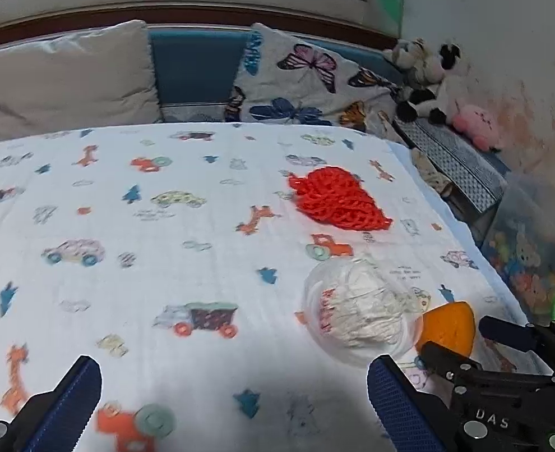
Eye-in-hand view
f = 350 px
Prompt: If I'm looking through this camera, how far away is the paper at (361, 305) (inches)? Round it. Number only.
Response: 8

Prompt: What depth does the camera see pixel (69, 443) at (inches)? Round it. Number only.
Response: 3

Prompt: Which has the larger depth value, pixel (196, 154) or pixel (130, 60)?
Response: pixel (130, 60)

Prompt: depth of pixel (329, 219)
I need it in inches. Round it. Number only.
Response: 13

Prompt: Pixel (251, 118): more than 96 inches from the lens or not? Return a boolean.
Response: false

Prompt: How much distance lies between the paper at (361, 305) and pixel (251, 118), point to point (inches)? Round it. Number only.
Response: 38

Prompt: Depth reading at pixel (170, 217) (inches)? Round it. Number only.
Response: 12

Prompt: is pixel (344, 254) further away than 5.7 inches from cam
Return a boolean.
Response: true

